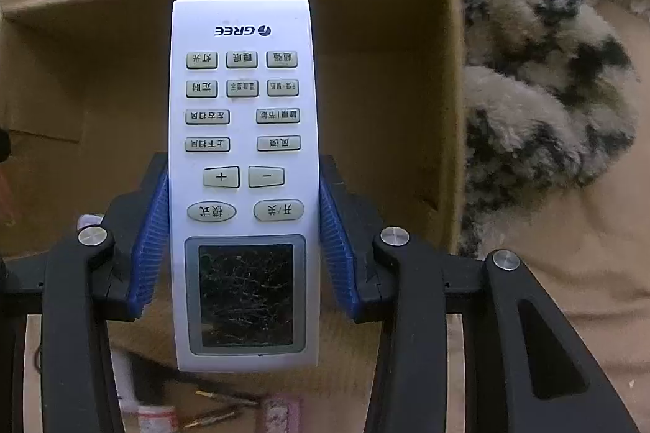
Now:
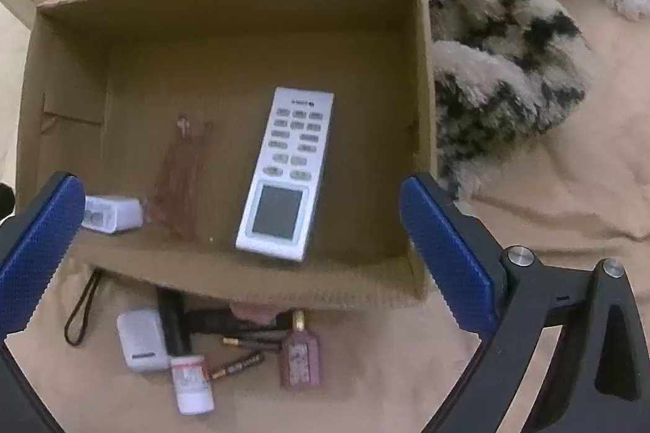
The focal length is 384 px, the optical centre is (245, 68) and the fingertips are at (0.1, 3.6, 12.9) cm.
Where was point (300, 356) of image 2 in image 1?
[279, 418]
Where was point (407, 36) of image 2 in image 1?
[430, 59]
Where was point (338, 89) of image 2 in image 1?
[346, 121]
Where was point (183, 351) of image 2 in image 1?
[152, 399]
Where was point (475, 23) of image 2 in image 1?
[511, 45]
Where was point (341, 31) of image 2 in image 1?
[352, 50]
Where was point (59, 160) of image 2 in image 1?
[27, 182]
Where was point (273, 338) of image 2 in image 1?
[251, 395]
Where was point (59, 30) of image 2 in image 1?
[28, 36]
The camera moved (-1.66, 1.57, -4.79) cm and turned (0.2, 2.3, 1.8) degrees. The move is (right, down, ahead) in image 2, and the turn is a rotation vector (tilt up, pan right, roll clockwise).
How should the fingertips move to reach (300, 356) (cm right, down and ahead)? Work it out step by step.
Same point in image 1: (279, 418)
Lens distortion: too large to triangulate
Depth by eye ≈ 21.1 cm
Right of the camera ≈ 3.8 cm
Down from the camera ≈ 20.2 cm
Offset = (right, down, depth) − fingertips = (3.8, 20.2, 21.1) − (0.1, 3.6, 12.9) = (3.7, 16.6, 8.2) cm
Between the fingers? no
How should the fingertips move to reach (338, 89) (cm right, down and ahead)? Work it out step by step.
Same point in image 1: (346, 121)
Lens distortion: small
Without the rotation = (346, 121) rotated by (-0.2, -2.3, -1.8) degrees = (331, 119)
Parallax in y = 119 − 89 = 30 px
Pixels from centre = 119 − 68 = 51 px
Depth = (focal length × move down − pixels from centre × move ahead) ÷ parallax = (384 × 1.57 − 51 × (-4.79)) ÷ 30 = (602.88 − (-244.29)) ÷ 30 = 847.17 ÷ 30 = 28.2 cm
Right of the camera ≈ 7.0 cm
Down from the camera ≈ 1.6 cm
Offset = (right, down, depth) − fingertips = (7.0, 1.6, 28.2) − (0.1, 3.6, 12.9) = (6.9, -2.0, 15.3) cm
Between the fingers? no
